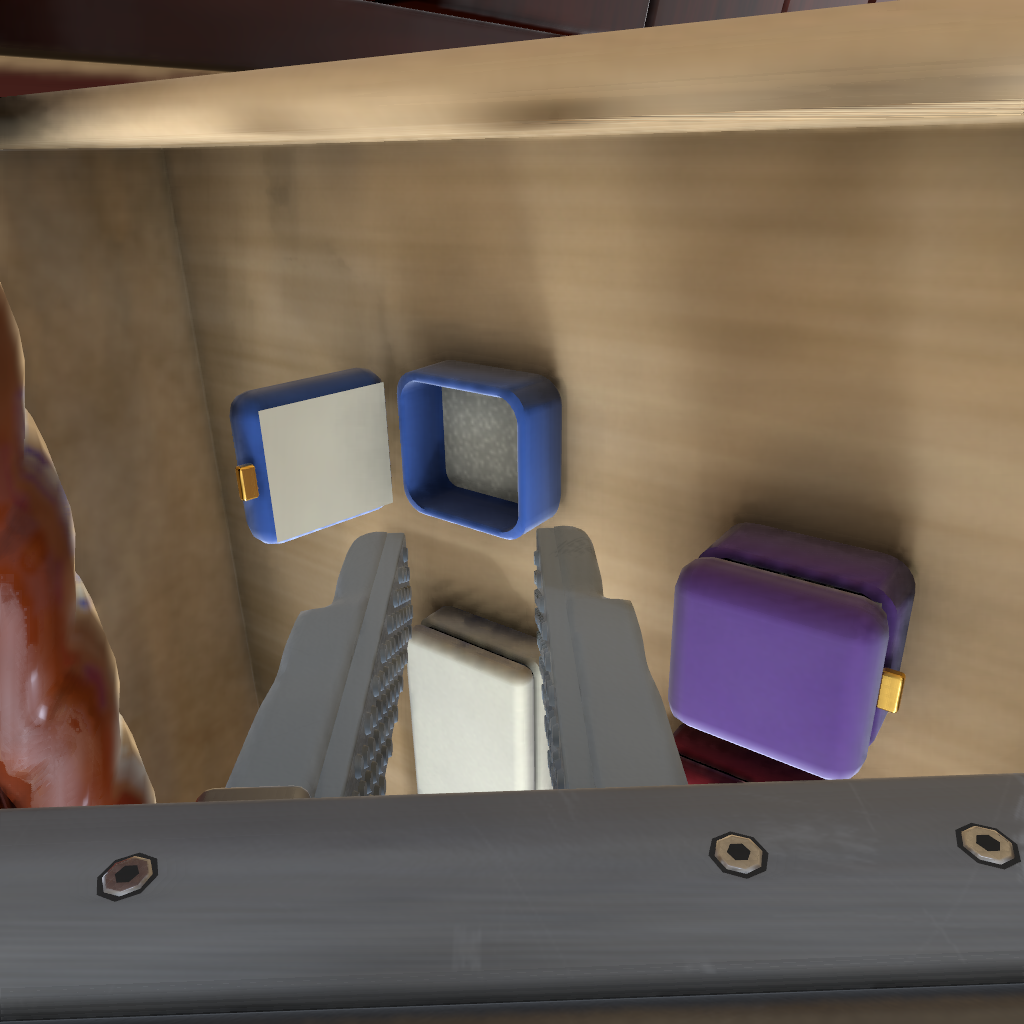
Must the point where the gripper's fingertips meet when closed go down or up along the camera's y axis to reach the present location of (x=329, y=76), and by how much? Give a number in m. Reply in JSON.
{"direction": "up", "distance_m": 0.070}

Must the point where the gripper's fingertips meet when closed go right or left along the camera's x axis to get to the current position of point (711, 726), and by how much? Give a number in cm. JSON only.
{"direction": "right", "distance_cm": 5.6}

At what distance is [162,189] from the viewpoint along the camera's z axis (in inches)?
12.28

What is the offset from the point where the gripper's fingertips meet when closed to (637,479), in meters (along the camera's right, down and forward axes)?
(0.044, -0.022, 0.069)

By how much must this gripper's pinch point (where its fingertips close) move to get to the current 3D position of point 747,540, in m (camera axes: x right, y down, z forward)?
(0.066, -0.005, 0.039)

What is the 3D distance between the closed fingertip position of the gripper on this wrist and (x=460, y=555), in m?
0.124

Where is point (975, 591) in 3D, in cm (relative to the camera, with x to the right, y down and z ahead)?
(10.7, 1.8, 18.8)

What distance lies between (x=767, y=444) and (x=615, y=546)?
5.8 centimetres

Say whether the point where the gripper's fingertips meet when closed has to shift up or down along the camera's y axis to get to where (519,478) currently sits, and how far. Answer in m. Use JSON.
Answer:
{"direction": "up", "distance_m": 0.022}

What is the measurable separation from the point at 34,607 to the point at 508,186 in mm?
157

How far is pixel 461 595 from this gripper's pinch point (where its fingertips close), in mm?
132

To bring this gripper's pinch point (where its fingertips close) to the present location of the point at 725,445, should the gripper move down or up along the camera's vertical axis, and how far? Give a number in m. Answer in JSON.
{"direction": "up", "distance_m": 0.030}

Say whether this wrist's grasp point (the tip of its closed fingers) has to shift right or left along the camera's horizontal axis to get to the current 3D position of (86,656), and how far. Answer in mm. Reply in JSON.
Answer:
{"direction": "left", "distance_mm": 77}

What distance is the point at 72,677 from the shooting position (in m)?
0.161

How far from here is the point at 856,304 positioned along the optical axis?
0.599 feet

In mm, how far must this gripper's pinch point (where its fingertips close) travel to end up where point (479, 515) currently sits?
88

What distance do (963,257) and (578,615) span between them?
11.5 cm

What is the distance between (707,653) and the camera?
19.2cm

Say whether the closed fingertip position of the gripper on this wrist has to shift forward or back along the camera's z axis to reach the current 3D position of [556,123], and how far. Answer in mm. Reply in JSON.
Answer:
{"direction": "back", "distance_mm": 51}

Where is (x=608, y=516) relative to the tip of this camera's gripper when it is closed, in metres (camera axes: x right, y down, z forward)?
(0.037, -0.011, 0.080)
